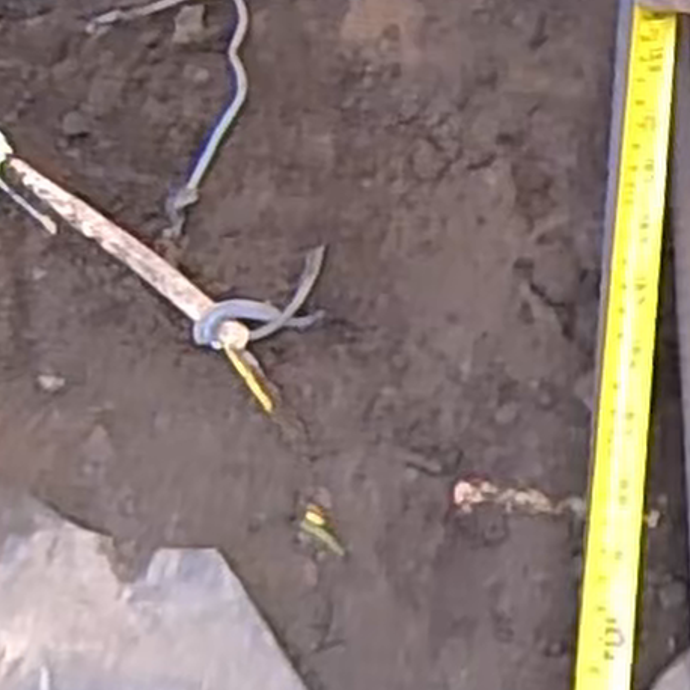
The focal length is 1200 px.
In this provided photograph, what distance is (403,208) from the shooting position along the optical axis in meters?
0.52

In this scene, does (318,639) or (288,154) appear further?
(288,154)

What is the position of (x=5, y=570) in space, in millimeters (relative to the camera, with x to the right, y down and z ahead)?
(-126, 83, 470)

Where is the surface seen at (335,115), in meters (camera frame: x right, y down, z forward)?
(-0.004, -0.102, 0.526)

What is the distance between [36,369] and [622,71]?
26.5cm

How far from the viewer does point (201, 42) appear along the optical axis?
1.722 feet

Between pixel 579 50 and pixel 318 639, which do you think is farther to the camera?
pixel 579 50

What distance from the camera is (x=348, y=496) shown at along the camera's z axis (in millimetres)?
486

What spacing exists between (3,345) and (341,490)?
0.472 ft

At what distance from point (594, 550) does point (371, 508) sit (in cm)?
9.4

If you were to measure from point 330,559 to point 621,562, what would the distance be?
0.373 feet

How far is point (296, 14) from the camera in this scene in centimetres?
53.7

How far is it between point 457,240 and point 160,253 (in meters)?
0.13

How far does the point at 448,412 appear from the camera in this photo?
50.0 centimetres

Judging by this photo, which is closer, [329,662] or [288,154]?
[329,662]

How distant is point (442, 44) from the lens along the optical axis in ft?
1.75

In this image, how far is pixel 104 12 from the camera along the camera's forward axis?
529mm

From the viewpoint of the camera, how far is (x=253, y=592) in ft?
1.55

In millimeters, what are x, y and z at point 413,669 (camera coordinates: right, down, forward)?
(26, 121, 464)

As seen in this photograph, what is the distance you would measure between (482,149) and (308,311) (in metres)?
0.11

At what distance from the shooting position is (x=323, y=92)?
1.731 ft
